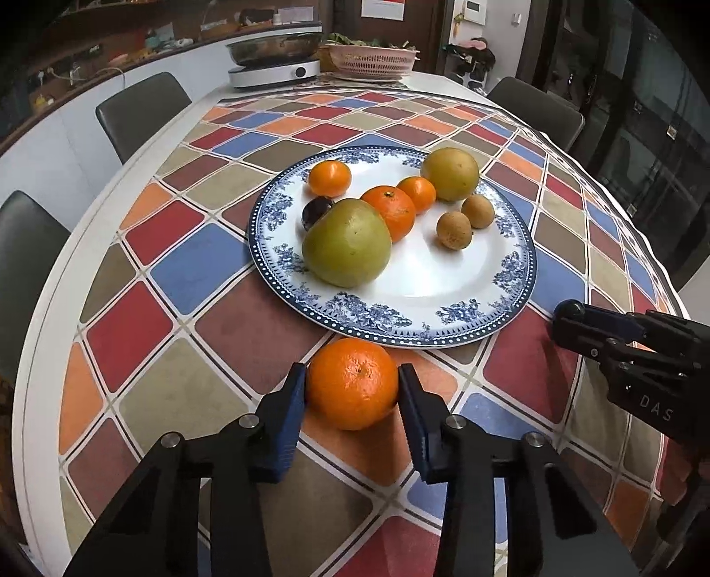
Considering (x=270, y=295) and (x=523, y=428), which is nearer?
(x=523, y=428)

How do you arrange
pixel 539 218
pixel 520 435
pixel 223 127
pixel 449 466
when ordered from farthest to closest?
pixel 223 127 → pixel 539 218 → pixel 520 435 → pixel 449 466

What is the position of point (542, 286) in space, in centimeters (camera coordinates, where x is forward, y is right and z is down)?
(17.3, 14.6, -1.2)

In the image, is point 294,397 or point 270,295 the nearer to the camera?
point 294,397

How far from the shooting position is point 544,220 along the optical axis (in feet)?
0.734

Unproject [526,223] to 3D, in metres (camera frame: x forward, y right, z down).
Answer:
(0.216, 0.168, -0.075)

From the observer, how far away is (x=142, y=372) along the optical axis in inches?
4.94

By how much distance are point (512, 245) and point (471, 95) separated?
0.754 meters

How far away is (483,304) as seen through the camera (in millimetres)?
148

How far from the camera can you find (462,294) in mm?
157

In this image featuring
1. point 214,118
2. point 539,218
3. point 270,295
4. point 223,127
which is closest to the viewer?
point 270,295

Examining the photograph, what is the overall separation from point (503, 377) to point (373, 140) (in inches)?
11.50

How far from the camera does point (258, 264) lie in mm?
155

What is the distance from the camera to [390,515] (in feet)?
0.313

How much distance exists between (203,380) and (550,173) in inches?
19.23

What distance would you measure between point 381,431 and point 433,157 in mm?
199

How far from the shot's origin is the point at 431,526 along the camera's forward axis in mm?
91

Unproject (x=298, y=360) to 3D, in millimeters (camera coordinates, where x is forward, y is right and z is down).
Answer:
(138, -28, 30)

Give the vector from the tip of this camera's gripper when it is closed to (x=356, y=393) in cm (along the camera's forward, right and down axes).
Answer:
(-3.2, 0.2, 0.0)

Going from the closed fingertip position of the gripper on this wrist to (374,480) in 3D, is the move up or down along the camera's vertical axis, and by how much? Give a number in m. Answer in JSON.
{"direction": "down", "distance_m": 0.047}

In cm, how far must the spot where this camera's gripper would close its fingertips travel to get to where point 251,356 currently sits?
5.4

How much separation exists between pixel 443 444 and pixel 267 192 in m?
0.203

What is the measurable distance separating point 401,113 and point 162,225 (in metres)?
0.387

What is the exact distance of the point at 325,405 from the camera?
0.101 metres

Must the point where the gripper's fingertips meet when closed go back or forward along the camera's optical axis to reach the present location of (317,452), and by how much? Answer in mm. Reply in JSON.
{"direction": "back", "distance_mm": 19}

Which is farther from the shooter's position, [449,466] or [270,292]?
[270,292]

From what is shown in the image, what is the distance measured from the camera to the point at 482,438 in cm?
6.8
